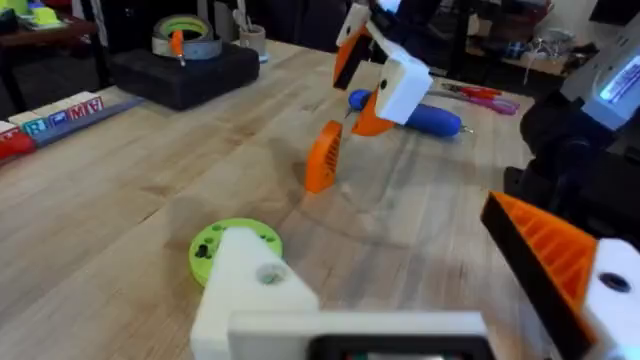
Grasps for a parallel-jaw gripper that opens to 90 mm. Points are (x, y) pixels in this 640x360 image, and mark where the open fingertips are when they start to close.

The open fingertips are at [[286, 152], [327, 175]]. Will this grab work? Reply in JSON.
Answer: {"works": false, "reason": "misses"}

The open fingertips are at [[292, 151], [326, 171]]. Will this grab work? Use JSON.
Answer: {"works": false, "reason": "misses"}

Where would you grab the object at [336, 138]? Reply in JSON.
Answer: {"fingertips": [[297, 145], [355, 153]]}

